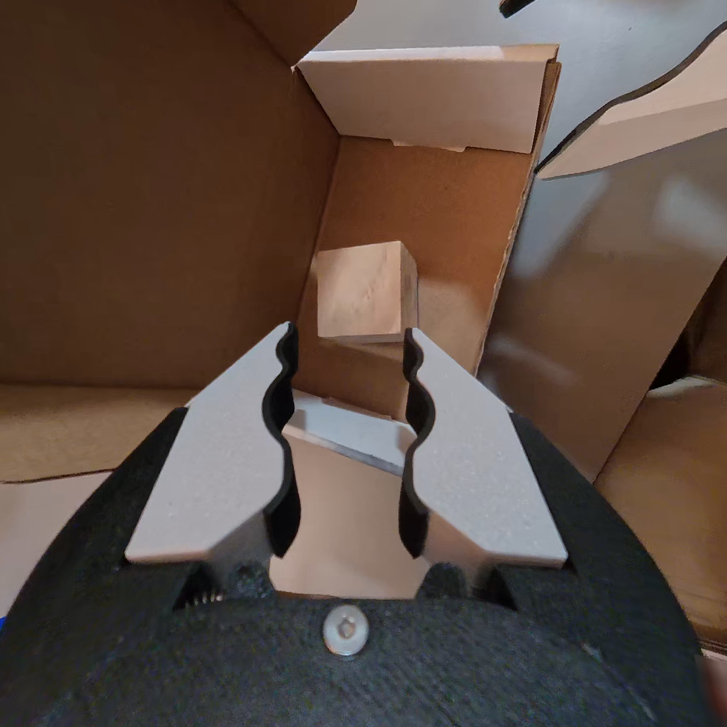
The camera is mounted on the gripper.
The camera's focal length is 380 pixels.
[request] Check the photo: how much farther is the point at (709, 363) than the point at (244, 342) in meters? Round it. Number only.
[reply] 0.05
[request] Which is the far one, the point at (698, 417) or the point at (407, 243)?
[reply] point at (698, 417)
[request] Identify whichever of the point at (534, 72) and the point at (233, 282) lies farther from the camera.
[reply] point at (233, 282)
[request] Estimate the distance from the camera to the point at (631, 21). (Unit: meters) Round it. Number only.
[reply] 0.17
